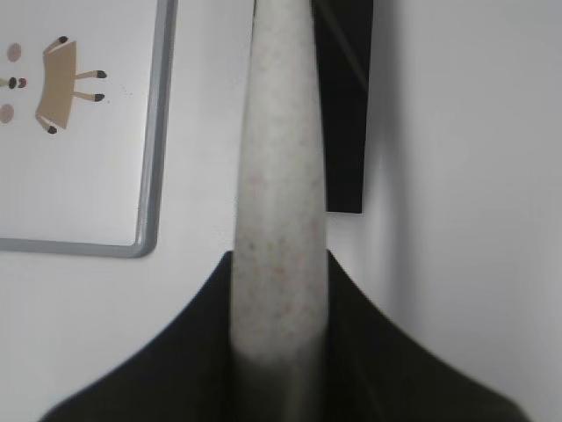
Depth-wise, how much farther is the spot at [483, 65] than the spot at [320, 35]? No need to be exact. About 3 inches further away.
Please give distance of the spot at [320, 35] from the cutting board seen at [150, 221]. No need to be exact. Around 6 inches.
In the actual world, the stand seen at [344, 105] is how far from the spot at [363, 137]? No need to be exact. 1 inch or so.
